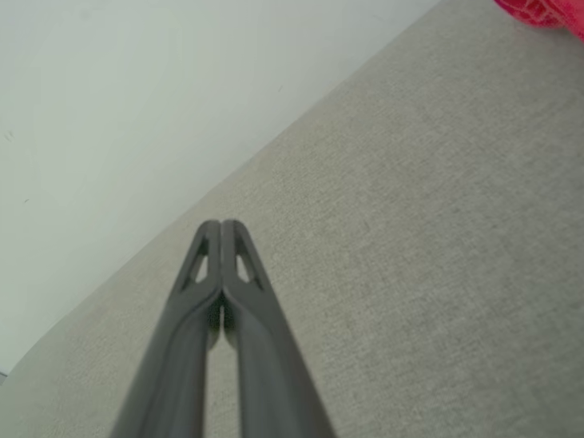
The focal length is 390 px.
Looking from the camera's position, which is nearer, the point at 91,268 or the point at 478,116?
the point at 478,116

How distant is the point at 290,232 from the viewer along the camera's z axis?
0.30 metres

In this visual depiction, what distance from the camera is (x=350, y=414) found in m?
0.20

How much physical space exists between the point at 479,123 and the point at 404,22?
40.6 cm

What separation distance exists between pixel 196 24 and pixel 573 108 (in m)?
0.49

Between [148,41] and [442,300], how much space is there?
54.2 centimetres

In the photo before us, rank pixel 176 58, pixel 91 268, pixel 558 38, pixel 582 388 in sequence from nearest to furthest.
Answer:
pixel 582 388 < pixel 558 38 < pixel 176 58 < pixel 91 268

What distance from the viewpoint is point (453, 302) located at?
198mm

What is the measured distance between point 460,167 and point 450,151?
0.02 m

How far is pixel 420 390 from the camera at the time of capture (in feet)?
0.60

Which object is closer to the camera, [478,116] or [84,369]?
[478,116]

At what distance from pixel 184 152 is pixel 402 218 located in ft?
1.63

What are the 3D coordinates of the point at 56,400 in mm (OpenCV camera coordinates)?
(-268, 209, 408)

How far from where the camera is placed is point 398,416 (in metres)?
0.18

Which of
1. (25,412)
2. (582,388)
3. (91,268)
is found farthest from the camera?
(91,268)

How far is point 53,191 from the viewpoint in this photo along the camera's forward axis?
66.6cm

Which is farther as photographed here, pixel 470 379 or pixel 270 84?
pixel 270 84

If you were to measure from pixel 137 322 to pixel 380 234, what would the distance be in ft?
0.90

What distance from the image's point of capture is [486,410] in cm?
16.6

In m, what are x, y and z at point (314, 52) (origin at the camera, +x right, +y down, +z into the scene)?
(0.032, -0.251, 0.597)

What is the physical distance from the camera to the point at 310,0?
55.6 cm

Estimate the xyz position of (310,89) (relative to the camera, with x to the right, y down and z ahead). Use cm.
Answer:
(2.7, -20.4, 62.7)

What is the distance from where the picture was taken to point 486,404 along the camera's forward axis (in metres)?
0.17
